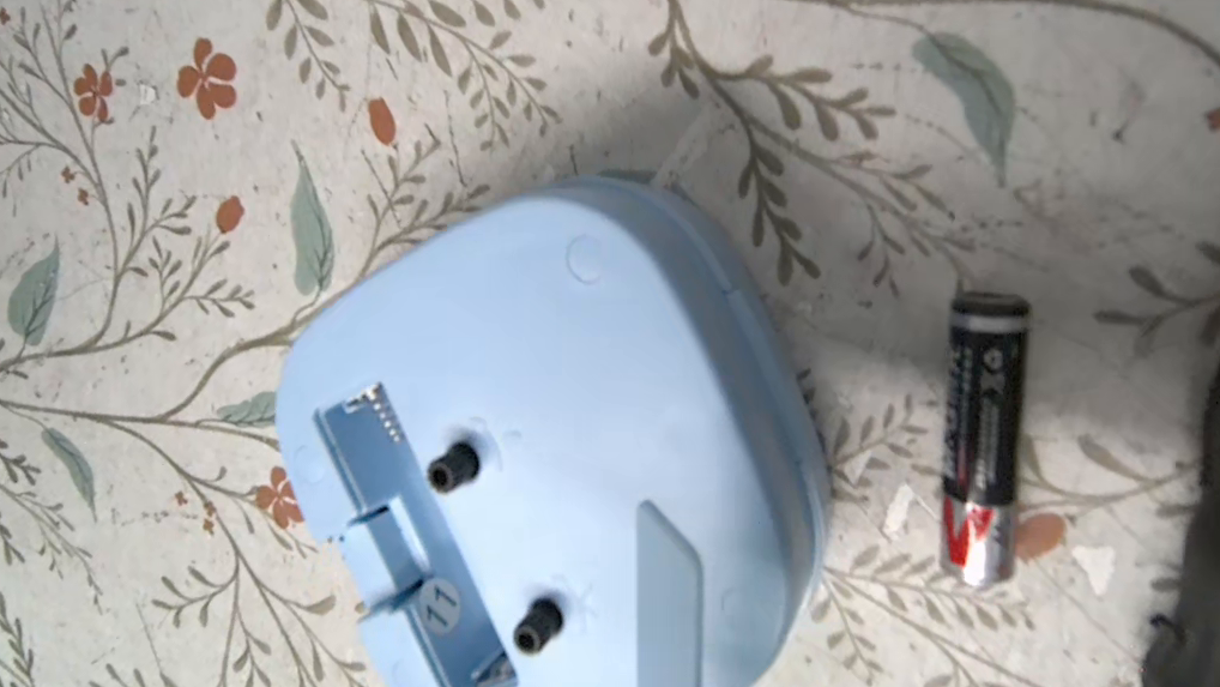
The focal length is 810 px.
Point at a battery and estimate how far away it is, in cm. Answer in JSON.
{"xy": [989, 318], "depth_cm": 13.7}
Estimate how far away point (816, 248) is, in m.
0.156
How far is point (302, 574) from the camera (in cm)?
20.7
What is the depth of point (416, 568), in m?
0.159
